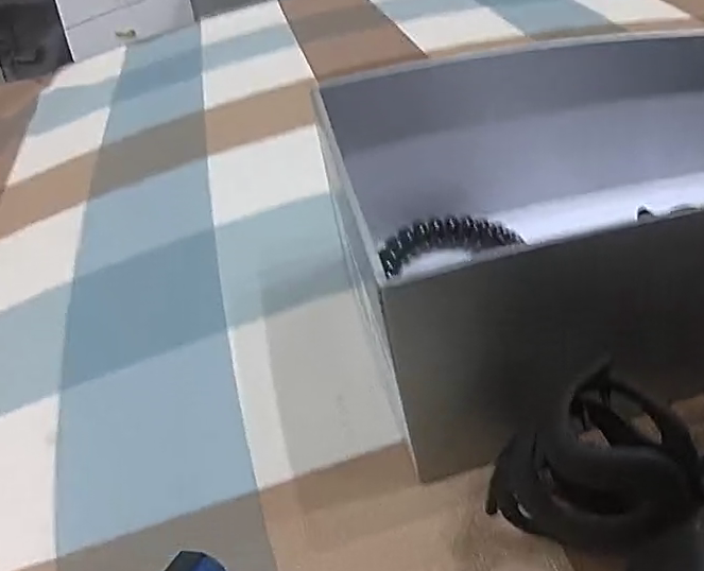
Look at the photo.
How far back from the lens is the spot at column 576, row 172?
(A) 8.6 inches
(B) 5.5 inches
(A) 8.6 inches
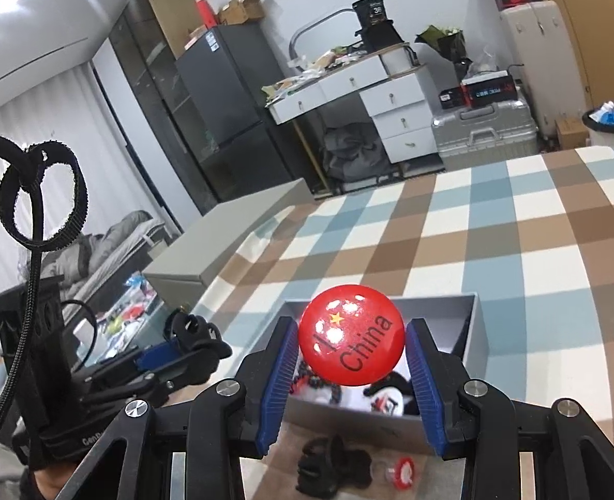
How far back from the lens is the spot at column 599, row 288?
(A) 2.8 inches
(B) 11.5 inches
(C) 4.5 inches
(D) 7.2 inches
(D) 7.2 inches
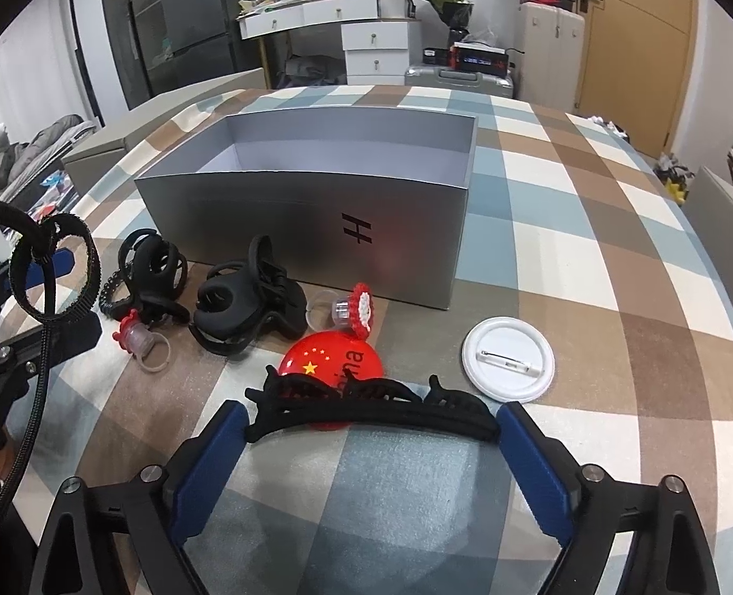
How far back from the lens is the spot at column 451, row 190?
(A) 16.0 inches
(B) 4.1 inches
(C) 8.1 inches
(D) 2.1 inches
(B) 4.1 inches
